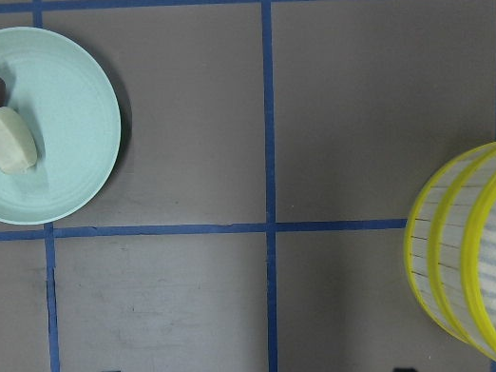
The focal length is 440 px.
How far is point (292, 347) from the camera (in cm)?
48.2
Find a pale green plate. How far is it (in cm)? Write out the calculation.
Position in the image: (58, 88)
Endpoints: (24, 28), (24, 224)
Span in the image = 224 - 28 = 196 px
Actual span ≈ 19.9 cm
Distance from the camera = focal length × actual span / span in the image = 440 × 19.9 / 196 = 44.7 cm
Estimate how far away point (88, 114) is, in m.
0.467
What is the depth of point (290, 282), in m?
0.478
